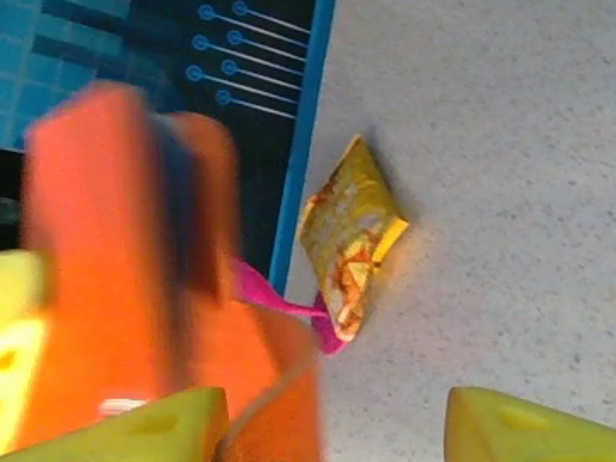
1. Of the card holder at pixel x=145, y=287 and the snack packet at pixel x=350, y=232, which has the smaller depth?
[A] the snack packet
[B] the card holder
[B]
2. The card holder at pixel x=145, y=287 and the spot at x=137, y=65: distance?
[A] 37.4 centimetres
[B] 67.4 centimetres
[B]
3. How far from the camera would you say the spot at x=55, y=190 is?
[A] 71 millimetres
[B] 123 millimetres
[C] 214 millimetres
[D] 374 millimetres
[B]
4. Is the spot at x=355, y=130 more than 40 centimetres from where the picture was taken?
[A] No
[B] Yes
[B]
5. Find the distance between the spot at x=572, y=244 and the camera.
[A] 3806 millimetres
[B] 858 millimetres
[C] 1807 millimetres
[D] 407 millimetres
[D]
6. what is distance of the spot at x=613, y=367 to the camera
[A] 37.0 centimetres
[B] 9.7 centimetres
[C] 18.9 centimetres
[A]
